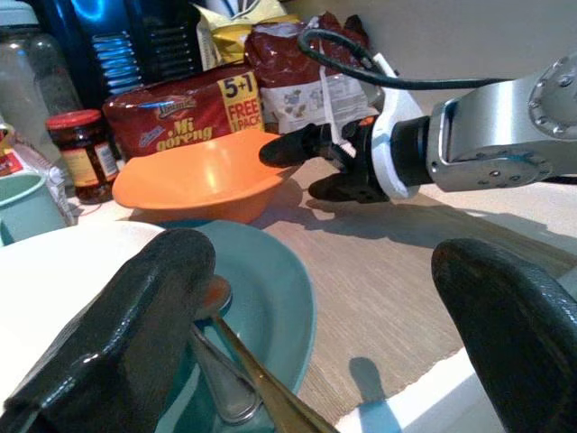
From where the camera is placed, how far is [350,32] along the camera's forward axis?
1.587 ft

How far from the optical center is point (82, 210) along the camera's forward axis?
452 millimetres

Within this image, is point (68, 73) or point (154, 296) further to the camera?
point (68, 73)

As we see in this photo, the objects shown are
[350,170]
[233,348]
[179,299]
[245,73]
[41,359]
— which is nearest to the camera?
[41,359]

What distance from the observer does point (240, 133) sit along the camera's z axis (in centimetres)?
43.7

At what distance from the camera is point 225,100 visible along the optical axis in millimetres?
440

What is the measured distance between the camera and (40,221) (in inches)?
12.01

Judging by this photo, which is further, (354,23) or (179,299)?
(354,23)

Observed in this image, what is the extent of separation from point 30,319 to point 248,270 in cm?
12.7

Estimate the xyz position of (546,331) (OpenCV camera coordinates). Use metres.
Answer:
(0.042, 0.019, 0.060)

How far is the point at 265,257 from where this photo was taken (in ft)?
0.81

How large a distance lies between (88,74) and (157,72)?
0.10 metres

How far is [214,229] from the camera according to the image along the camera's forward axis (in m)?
0.29

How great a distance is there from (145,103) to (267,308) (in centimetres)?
30.0

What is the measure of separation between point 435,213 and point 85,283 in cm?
27.3

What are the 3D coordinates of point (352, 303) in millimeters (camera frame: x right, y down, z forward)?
(40, 56, 237)

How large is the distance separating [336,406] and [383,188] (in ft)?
0.46

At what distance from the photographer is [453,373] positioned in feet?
0.61

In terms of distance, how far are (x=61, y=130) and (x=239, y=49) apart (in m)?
0.26

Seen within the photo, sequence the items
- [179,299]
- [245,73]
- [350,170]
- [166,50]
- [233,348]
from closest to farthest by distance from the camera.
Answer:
1. [179,299]
2. [233,348]
3. [350,170]
4. [245,73]
5. [166,50]

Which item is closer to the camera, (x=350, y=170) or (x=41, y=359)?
(x=41, y=359)

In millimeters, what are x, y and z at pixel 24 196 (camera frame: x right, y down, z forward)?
(-209, -16, 290)

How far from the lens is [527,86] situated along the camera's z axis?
0.19 metres
